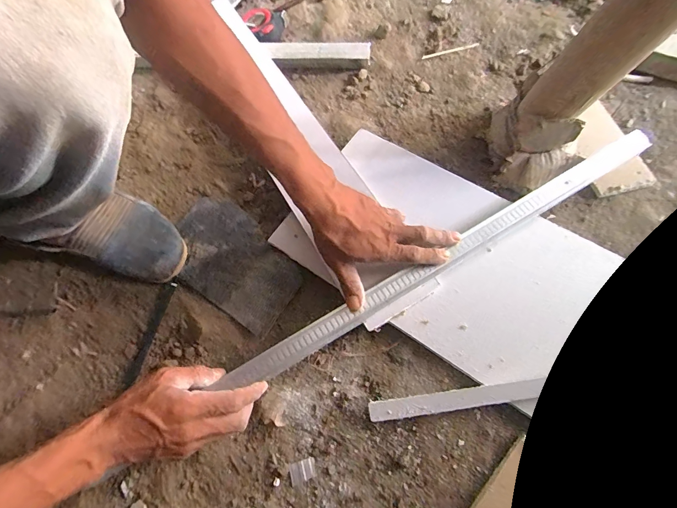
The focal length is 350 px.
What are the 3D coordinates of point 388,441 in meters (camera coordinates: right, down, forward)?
(0.054, 0.202, 0.381)

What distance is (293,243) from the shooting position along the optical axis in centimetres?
45.9

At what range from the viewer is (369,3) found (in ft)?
2.237

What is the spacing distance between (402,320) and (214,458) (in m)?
0.257

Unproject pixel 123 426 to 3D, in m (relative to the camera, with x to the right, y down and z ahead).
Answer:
(-0.190, 0.152, 0.313)

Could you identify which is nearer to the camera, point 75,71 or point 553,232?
point 75,71

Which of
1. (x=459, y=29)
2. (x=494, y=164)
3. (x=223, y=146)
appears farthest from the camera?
(x=459, y=29)

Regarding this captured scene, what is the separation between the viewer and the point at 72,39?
0.527ft

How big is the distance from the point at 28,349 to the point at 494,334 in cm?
56.9

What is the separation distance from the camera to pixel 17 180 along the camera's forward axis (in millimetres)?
208

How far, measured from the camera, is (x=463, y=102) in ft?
1.878

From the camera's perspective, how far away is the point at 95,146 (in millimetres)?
219

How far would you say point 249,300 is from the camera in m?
0.440

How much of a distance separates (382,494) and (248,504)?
0.459 ft

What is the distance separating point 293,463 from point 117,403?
0.612ft

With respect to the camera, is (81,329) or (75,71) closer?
(75,71)

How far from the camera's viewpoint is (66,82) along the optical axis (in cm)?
16.6

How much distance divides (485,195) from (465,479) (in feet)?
1.076

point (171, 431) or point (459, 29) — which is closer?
point (171, 431)

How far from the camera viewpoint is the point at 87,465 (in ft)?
0.975

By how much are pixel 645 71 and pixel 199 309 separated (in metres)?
0.782

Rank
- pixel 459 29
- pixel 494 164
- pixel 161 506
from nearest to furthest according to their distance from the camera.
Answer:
1. pixel 161 506
2. pixel 494 164
3. pixel 459 29

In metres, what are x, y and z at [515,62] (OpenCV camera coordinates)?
(0.303, -0.328, 0.606)
